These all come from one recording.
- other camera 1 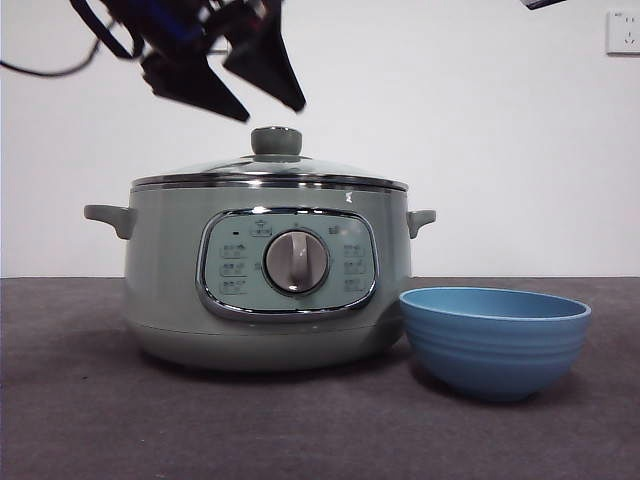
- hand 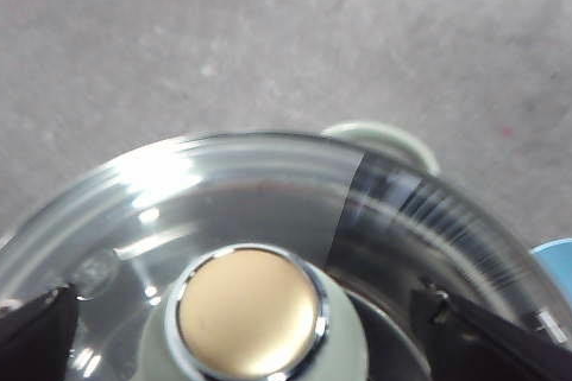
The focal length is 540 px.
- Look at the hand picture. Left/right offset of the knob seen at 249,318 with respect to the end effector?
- 0.1 cm to the right, approximately.
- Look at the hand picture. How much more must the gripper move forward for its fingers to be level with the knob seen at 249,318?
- Close to 1.2 cm.
